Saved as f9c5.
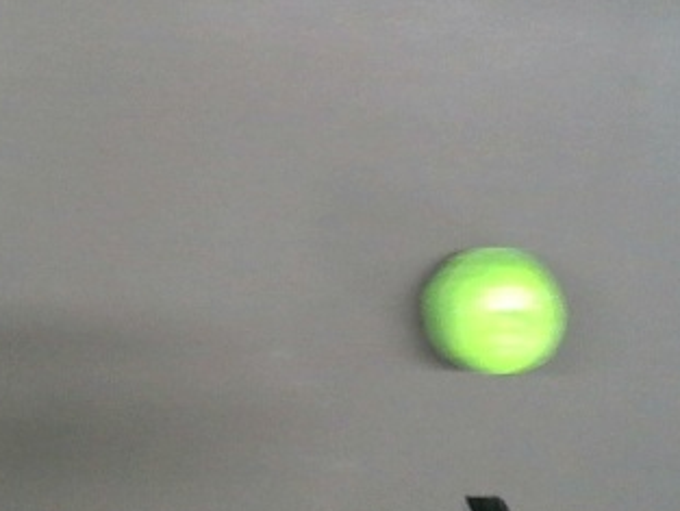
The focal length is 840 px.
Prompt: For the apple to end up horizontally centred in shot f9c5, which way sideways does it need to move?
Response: left

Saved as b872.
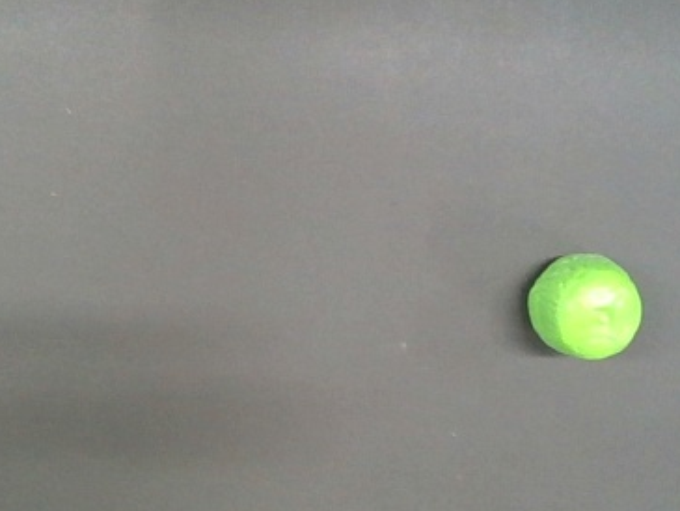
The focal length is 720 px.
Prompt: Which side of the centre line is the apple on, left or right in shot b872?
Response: right

